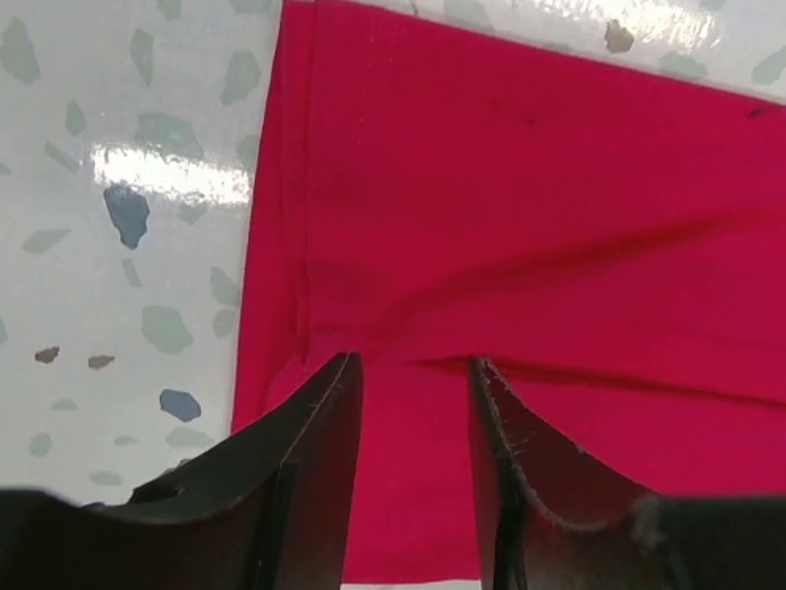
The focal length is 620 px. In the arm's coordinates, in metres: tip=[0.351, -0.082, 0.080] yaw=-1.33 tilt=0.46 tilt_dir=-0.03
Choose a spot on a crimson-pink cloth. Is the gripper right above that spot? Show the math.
Crimson-pink cloth: pixel (695, 269)
Spot straight below the gripper: (395, 260)
Offset right in the image: about 0.108 m
Offset up in the image: about -0.009 m
Image right, in the arm's axes = (cos(yaw), sin(yaw)) = (cos(-1.33), sin(-1.33)) = (0.238, -0.971)
Image up, in the arm's axes = (-sin(yaw), cos(yaw)) = (0.971, 0.238)
Move = offset right * image right + offset up * image up = 0.108 * (0.238, -0.971) + (-0.009) * (0.971, 0.238) = (0.017, -0.107) m
Goal = tip + move = (0.351, -0.082) + (0.017, -0.107) = (0.368, -0.189) m
Distance to move = sqrt(0.017^2 + (-0.107)^2) = 0.108 m
Lined up (within 0.02 m)? 0.108 >= 0.02, so no
